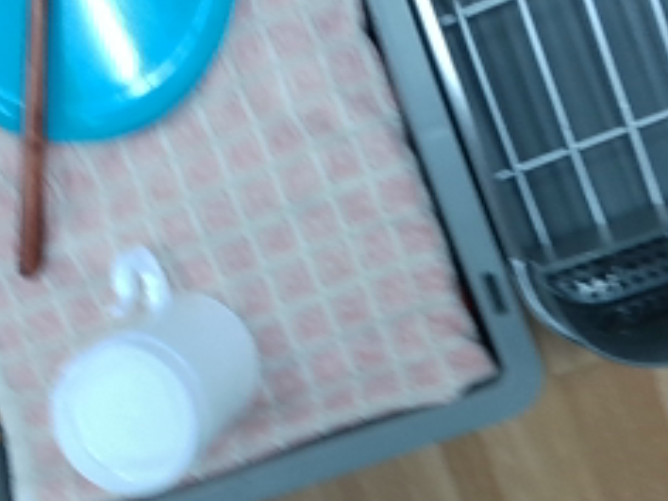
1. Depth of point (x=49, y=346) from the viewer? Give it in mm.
447 millimetres or so.
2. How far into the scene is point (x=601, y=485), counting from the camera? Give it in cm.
53.3 centimetres.
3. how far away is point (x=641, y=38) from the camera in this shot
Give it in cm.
Depth: 46.0 centimetres.
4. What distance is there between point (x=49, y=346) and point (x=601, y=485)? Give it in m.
approx 0.334 metres
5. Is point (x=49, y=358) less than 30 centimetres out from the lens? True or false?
false
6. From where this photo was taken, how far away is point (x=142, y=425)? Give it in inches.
Depth: 14.2 inches.
